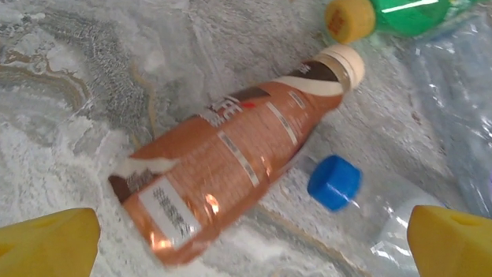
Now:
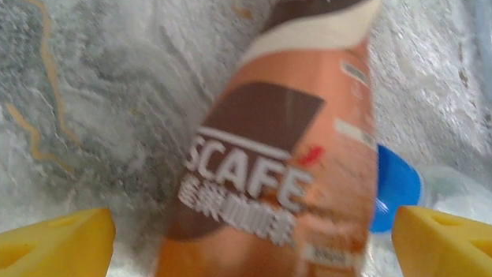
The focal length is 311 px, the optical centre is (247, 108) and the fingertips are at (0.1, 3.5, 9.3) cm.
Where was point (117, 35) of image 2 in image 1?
[185, 98]
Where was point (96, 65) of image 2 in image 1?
[174, 115]
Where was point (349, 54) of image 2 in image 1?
[299, 92]
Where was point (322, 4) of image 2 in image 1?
[301, 74]
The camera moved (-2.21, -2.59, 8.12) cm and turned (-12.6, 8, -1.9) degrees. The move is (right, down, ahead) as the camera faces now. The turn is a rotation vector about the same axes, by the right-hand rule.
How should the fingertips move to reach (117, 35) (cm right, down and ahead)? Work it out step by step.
Same point in image 1: (185, 98)
Lens distortion: small
Corrected for the turn = (185, 98) rotated by (12.6, -8, 1.9) degrees = (137, 23)
Parallax in x = 137 - 117 = 20 px
Pixels from centre = 137 - 247 = -110 px
Depth = (focal length * move right - pixels from centre * move ahead) / parallax = (311 * (-2.21) - (-110) * 8.12) / 20 = (-687.31 - (-893.2)) / 20 = 205.89 / 20 = 10.3 cm
Right of the camera = (x - centre x) * depth / focal length = (117 - 247) * 10.3 / 311 = -4.3 cm
Down from the camera = (y - centre y) * depth / focal length = (35 - 108) * 10.3 / 311 = -2.4 cm
From the fingertips = (right, down, depth) - fingertips = (-4.3, -2.4, 10.3) - (0.1, 3.5, 9.3) = (-4.4, -5.9, 1.0) cm
Would the fingertips close on that exact spot? no
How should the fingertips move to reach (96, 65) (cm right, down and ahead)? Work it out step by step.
Same point in image 1: (174, 115)
Lens distortion: small
Corrected for the turn = (174, 115) rotated by (12.6, -8, 1.9) degrees = (125, 41)
Parallax in x = 125 - 96 = 29 px
Pixels from centre = 125 - 247 = -122 px
Depth = (focal length * move right - pixels from centre * move ahead) / parallax = (311 * (-2.21) - (-122) * 8.12) / 29 = (-687.31 - (-990.64)) / 29 = 303.33 / 29 = 10.5 cm
Right of the camera = (x - centre x) * depth / focal length = (96 - 247) * 10.5 / 311 = -5.1 cm
Down from the camera = (y - centre y) * depth / focal length = (65 - 108) * 10.5 / 311 = -1.5 cm
From the fingertips = (right, down, depth) - fingertips = (-5.1, -1.5, 10.5) - (0.1, 3.5, 9.3) = (-5.2, -5.0, 1.2) cm
Would the fingertips close on that exact spot? no
